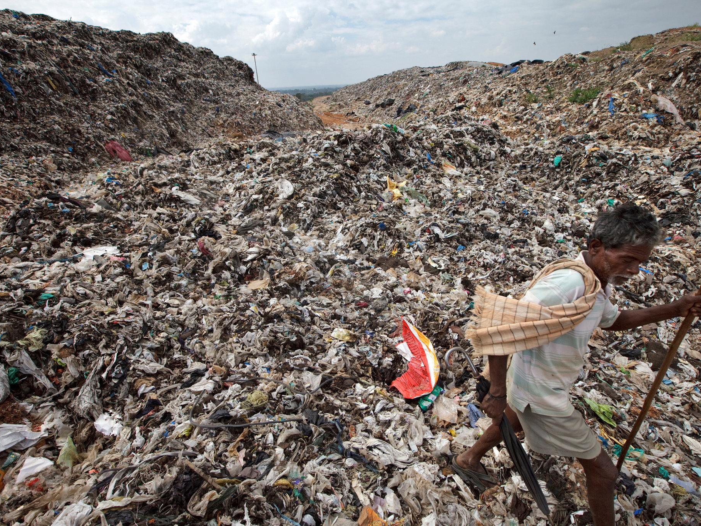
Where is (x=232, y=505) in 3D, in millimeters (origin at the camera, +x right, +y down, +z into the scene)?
(-661, 1370, 1845)

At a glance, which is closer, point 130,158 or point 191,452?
point 191,452

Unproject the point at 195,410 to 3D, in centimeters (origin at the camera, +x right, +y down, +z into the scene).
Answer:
(-117, 112, 248)

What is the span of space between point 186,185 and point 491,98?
12.4 meters

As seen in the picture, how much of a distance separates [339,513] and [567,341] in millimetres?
1579

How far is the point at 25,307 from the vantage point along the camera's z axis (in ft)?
10.2

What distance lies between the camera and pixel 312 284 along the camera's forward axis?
423cm

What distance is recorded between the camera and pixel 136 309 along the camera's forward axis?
350 centimetres

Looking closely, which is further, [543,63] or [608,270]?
[543,63]

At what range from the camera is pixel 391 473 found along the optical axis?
2.12 meters

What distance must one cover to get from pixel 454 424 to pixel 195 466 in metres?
1.81

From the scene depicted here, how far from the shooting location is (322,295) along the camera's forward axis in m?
4.06

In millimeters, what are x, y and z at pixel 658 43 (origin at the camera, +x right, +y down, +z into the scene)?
(11205, -7985, 11314)

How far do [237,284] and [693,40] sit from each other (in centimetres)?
1564

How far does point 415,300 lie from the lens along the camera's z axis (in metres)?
3.96

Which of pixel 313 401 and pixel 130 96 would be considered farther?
pixel 130 96

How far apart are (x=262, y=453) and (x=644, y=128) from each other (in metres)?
10.5

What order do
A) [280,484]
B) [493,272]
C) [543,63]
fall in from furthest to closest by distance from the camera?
[543,63]
[493,272]
[280,484]

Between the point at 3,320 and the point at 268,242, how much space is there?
9.08 feet

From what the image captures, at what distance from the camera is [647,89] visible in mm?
8523

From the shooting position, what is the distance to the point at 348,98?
30.5 m

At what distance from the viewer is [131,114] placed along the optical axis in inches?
435

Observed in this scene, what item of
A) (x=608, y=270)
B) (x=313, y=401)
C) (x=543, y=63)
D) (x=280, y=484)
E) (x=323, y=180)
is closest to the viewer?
(x=608, y=270)
